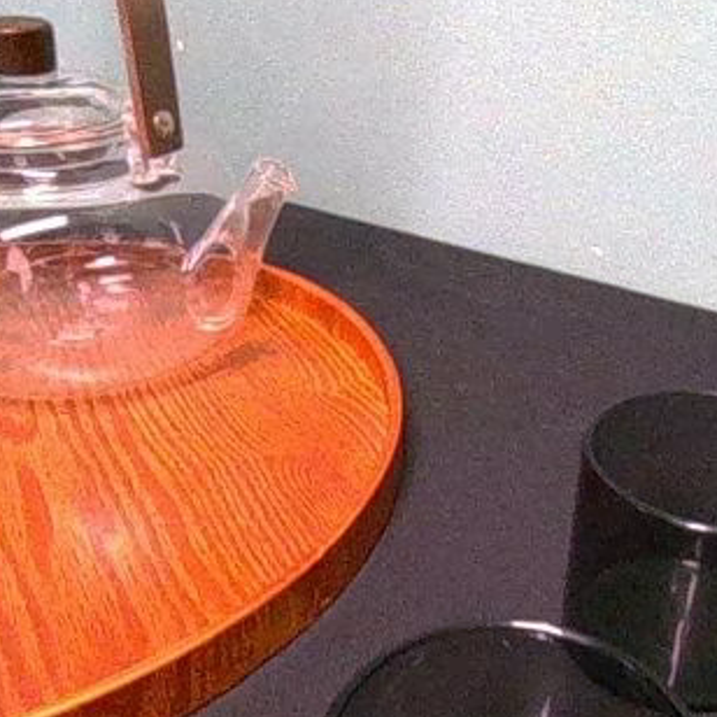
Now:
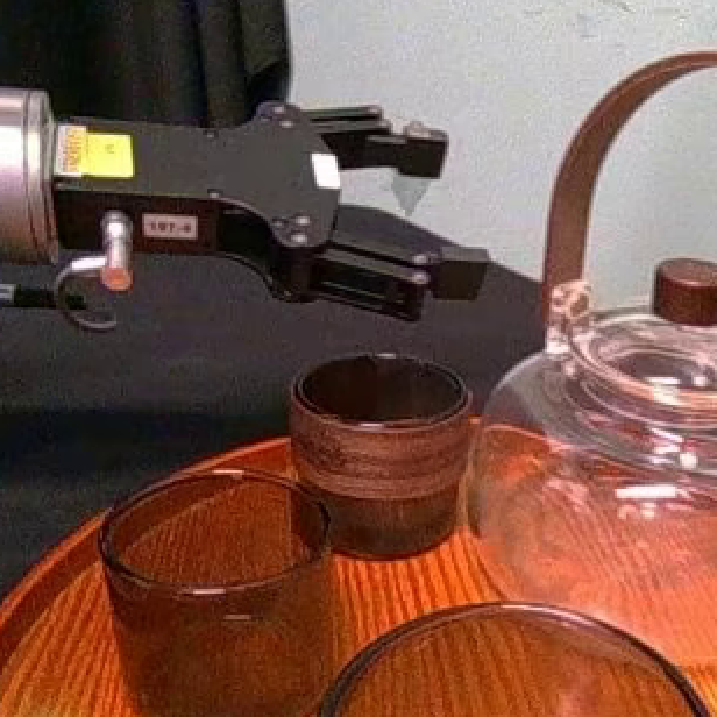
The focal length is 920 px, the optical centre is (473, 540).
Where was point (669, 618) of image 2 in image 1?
[71, 348]
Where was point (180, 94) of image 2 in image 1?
out of view
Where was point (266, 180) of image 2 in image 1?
out of view
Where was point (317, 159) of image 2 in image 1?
out of view
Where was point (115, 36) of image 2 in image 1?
out of view
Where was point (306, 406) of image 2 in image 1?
out of view
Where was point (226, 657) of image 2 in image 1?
out of view
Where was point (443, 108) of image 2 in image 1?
out of view
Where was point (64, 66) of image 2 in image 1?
out of view
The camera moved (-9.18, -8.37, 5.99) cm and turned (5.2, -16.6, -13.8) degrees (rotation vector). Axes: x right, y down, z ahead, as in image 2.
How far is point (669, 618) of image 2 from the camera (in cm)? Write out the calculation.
Same point in image 1: (71, 348)
Lens distortion: small
Corrected for the turn = (71, 348) rotated by (-5.2, 16.6, 13.8) degrees = (403, 392)
Shift in x = 403 − 669 = -266 px
Pixels from centre = 403 − 473 = -70 px
Depth = (focal length × move right − pixels from centre × move ahead) ÷ shift = (920 × (-9.18) − (-70) × 5.99) ÷ (-266) = (-8445.6 − (-419.3)) ÷ (-266) = -8026.3 ÷ (-266) = 30.2 cm
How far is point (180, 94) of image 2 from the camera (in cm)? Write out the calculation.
Same point in image 1: out of view, so can't triangulate
Depth ≈ 90.1 cm
